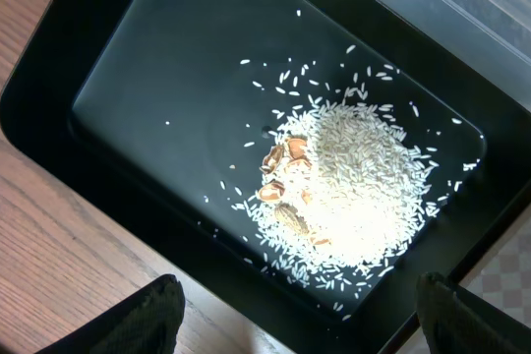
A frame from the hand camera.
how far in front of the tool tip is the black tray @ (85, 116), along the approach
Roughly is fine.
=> Around 6 inches to go.
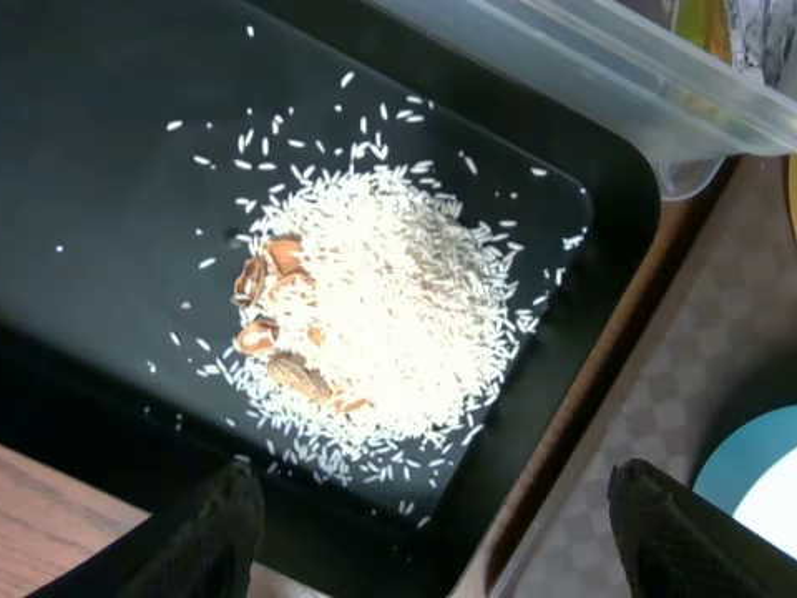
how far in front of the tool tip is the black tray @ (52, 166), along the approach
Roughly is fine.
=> Around 5 inches to go.
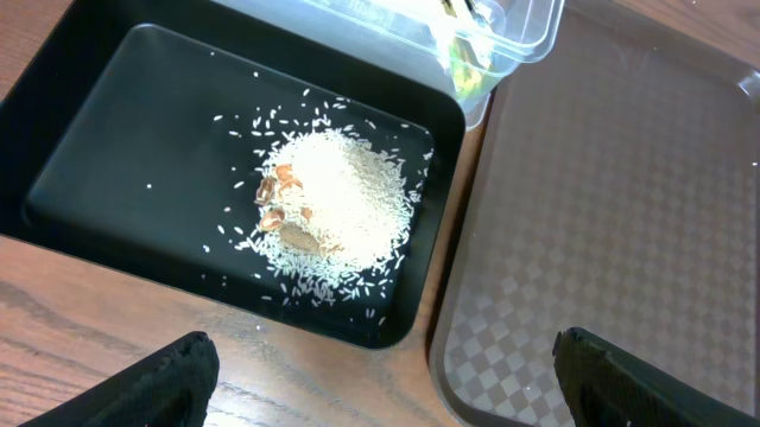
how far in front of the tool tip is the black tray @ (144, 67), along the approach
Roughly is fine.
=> Around 9 inches to go.
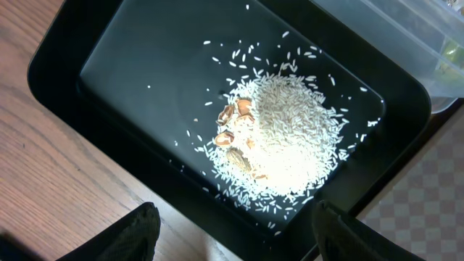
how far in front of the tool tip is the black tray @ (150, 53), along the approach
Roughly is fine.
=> Around 6 inches to go.
